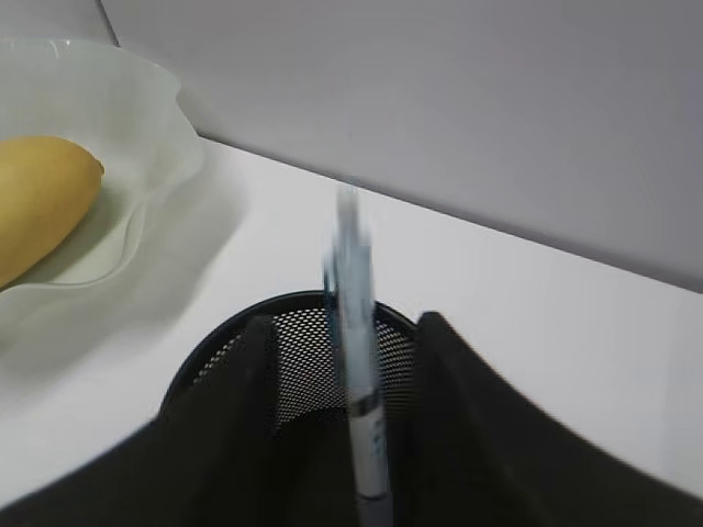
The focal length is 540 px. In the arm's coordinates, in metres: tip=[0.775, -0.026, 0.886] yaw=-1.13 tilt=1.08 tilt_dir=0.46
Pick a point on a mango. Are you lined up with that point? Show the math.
Mango: at (49, 176)
Spot straight below the gripper: (360, 483)
Offset right in the image ≈ -0.153 m
Offset up in the image ≈ 0.146 m
Image right, in the arm's axes = (cos(yaw), sin(yaw)) = (cos(-1.13), sin(-1.13)) = (0.427, -0.904)
Image up, in the arm's axes = (-sin(yaw), cos(yaw)) = (0.904, 0.427)
Move = offset right × image right + offset up × image up = -0.153 × (0.427, -0.904) + 0.146 × (0.904, 0.427) = (0.067, 0.201) m
Goal = tip + move = (0.775, -0.026) + (0.067, 0.201) = (0.842, 0.175) m
Length of the move = √(0.067² + 0.201²) = 0.212 m
Lined up (within 0.02 m)? 0.212 ≥ 0.02, so no
